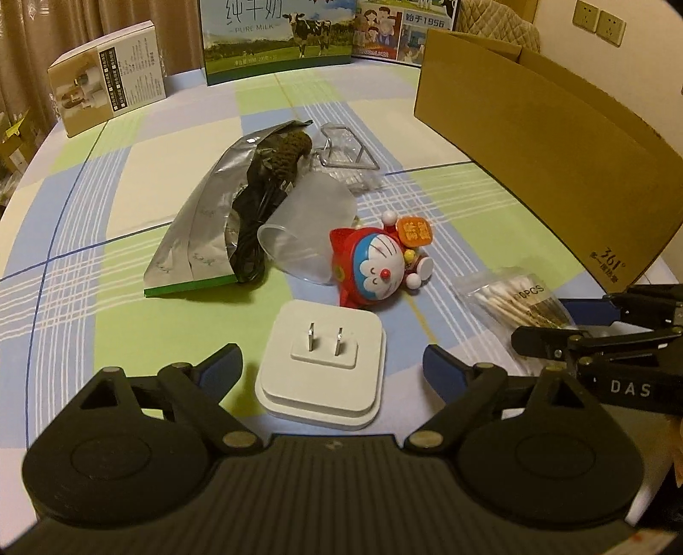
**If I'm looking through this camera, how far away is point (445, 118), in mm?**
333

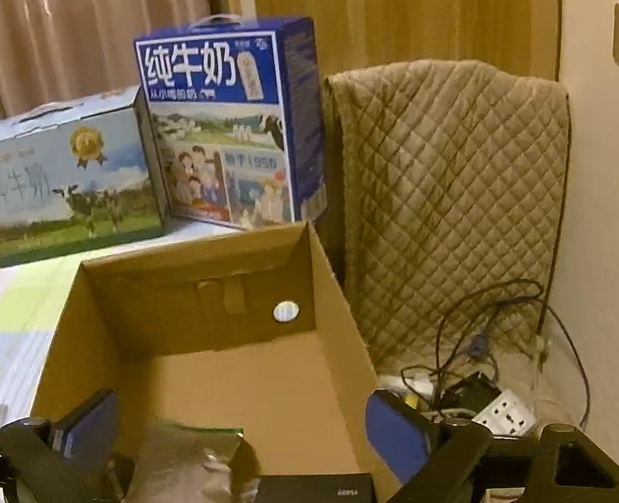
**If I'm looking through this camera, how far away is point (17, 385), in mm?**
433

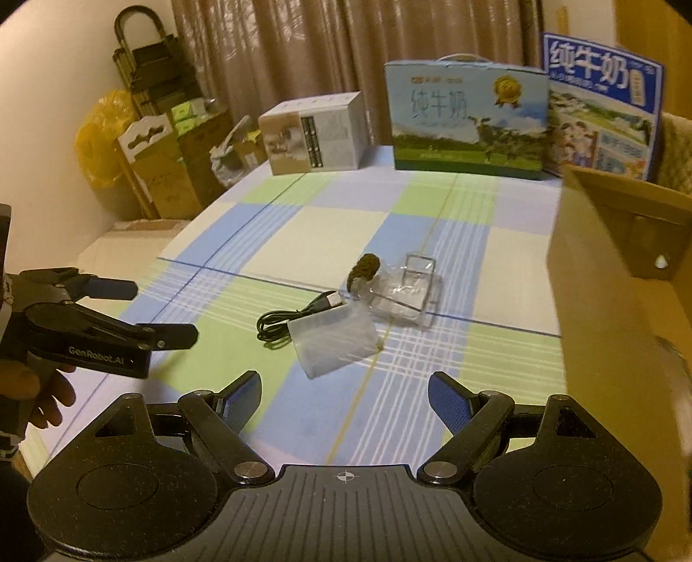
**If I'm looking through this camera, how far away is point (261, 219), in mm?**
502

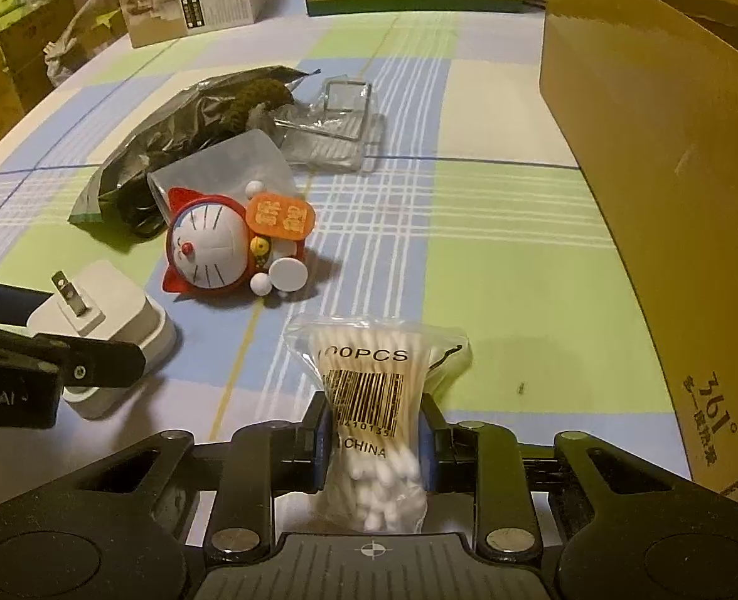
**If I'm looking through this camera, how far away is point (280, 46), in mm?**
448

